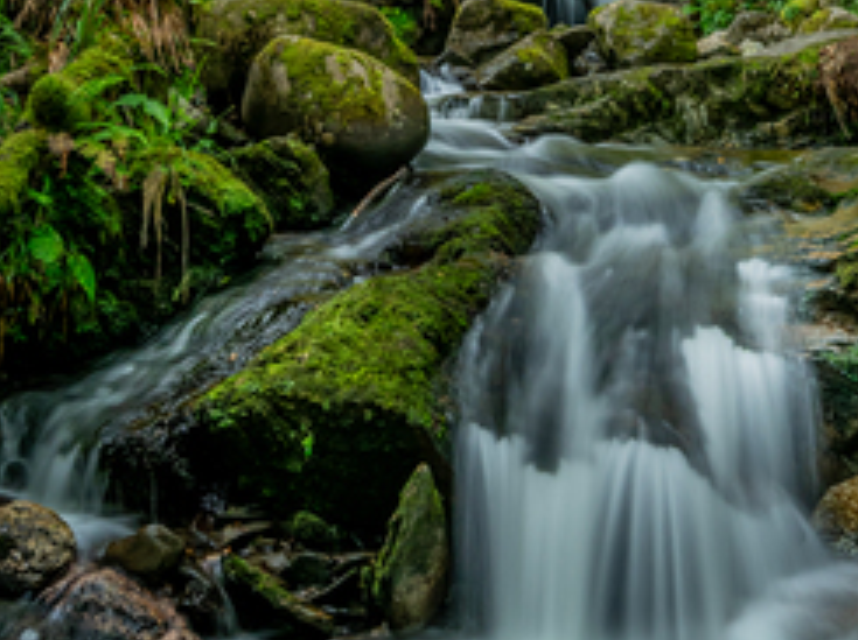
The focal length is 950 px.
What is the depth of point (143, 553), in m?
3.582
